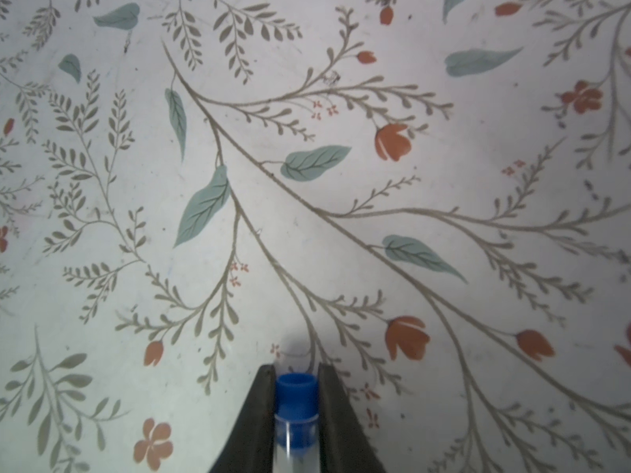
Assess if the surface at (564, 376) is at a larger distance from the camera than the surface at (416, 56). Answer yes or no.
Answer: no
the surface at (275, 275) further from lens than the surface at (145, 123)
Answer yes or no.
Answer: no
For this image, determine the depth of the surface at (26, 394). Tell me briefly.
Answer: 10.9 cm from the camera.
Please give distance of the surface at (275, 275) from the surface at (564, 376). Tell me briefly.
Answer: My estimate is 10.4 cm.
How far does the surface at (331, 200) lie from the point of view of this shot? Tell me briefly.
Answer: That's 11.3 cm.
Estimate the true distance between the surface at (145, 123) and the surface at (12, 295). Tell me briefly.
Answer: 10.1 cm or so.
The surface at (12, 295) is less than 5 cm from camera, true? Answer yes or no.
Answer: no
